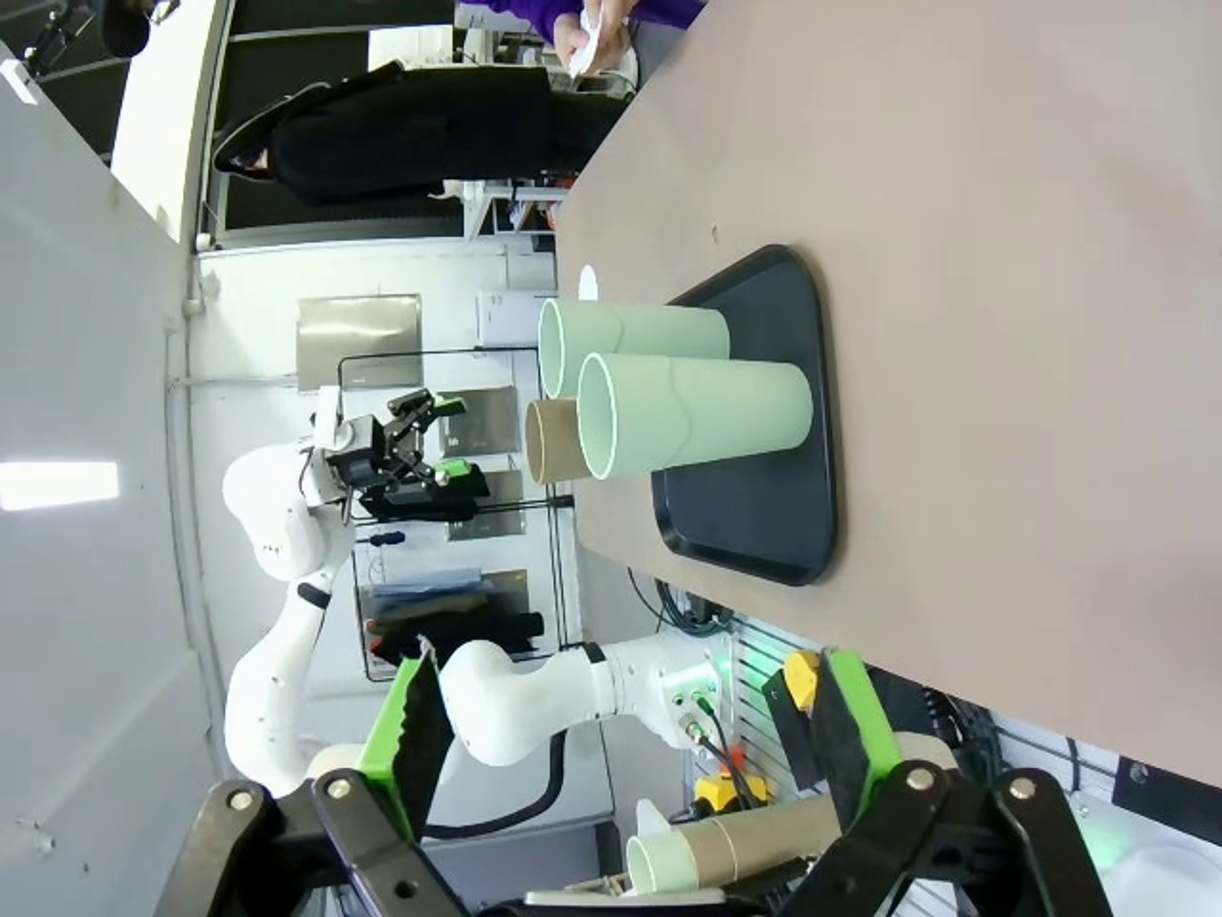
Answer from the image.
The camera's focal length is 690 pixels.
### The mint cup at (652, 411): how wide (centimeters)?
7.1 centimeters wide.

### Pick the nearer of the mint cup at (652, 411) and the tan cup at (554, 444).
That's the mint cup.

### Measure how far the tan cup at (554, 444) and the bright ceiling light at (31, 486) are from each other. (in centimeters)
Best guess: 252.6 centimeters.

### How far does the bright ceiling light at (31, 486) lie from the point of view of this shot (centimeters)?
Close to 194.9 centimeters.

